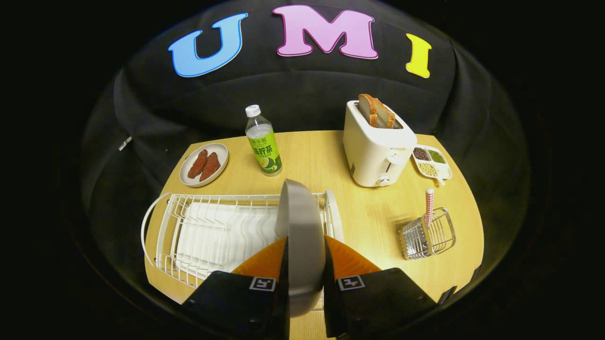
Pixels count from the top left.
> Give your best guess for how wide the green-labelled bottle is. Give it in cm.
6.0 cm
> Which is nearer to us in this shot, the white toaster or the red-and-white checked handle?
The red-and-white checked handle
